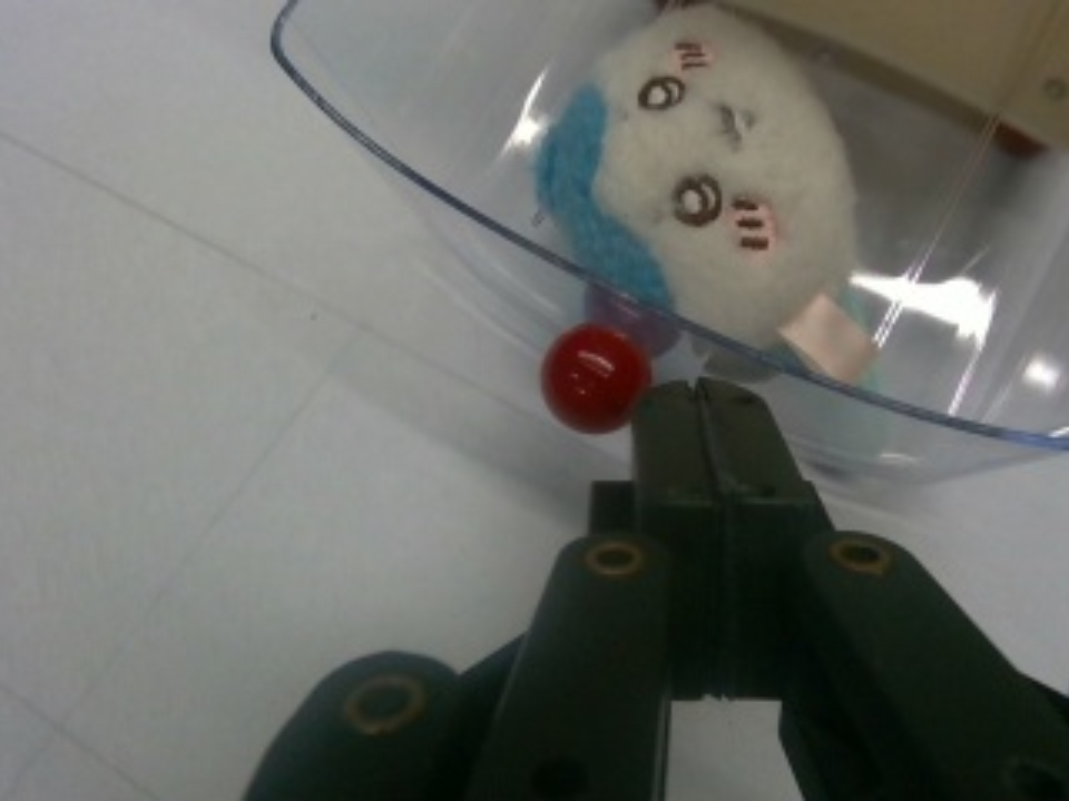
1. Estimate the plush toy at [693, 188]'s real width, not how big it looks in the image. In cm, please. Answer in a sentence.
The plush toy at [693, 188] measures 5.8 cm across.
